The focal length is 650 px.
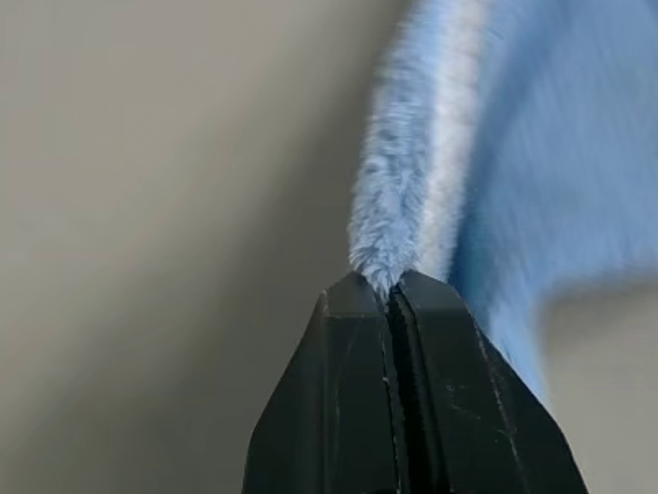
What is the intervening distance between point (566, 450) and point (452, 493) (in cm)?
1.4

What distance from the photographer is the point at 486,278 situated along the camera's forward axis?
0.423ft

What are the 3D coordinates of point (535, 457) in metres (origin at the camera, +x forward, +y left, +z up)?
(0.062, -0.020, -0.020)

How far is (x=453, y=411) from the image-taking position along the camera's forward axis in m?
0.065

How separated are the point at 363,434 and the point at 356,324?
0.053ft

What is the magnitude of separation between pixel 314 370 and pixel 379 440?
0.45 inches

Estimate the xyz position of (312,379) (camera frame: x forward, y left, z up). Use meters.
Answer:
(0.069, 0.002, -0.014)

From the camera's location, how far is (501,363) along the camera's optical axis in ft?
0.234

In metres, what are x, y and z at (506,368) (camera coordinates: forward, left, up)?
(0.071, -0.019, -0.013)

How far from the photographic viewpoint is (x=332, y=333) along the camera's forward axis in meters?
0.074

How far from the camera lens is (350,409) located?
0.064 meters

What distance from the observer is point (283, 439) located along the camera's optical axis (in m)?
0.063

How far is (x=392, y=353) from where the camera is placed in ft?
0.246

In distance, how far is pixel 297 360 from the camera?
0.236 feet

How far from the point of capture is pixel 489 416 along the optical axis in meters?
0.065
